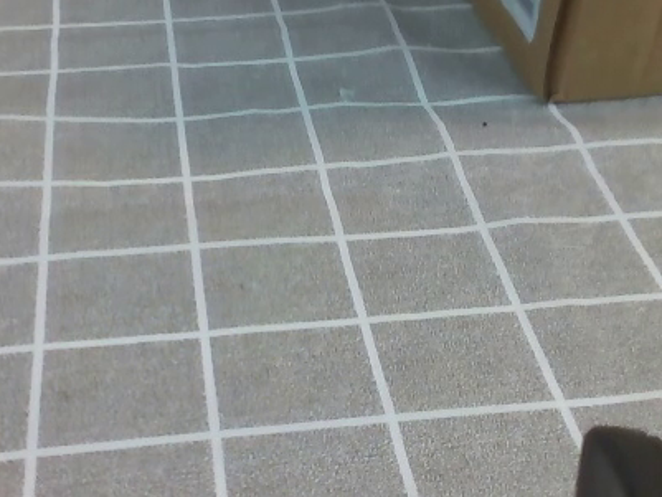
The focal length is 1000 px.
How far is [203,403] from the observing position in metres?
0.274

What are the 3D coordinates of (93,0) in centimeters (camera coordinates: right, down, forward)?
(-10.6, -11.0, 44.8)

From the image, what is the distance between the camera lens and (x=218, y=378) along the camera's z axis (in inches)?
11.08

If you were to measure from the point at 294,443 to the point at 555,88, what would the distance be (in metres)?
0.197

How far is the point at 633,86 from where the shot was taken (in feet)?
1.314

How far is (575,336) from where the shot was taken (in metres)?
0.303

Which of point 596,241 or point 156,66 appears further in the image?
point 156,66

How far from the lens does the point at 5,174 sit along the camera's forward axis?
1.143ft

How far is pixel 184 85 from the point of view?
1.309 ft

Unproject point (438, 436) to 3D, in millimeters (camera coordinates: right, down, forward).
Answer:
(29, 51, 271)

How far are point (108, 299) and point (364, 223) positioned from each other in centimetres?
9.0

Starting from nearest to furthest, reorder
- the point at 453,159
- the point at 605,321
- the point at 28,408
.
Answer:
the point at 28,408 < the point at 605,321 < the point at 453,159

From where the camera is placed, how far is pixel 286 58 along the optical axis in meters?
0.418

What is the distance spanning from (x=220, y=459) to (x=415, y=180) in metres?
0.140

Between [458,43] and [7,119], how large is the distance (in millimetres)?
189

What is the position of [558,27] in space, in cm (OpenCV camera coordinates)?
(8.4, -8.1, 38.2)

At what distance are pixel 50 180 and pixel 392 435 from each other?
0.513 ft

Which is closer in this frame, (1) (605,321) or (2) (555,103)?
(1) (605,321)

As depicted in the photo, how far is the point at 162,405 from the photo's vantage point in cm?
27.3

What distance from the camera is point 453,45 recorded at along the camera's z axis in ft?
1.421

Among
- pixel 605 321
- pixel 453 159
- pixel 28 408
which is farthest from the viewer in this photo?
pixel 453 159

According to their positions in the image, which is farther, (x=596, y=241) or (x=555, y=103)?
(x=555, y=103)

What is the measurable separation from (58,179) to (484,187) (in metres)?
0.149
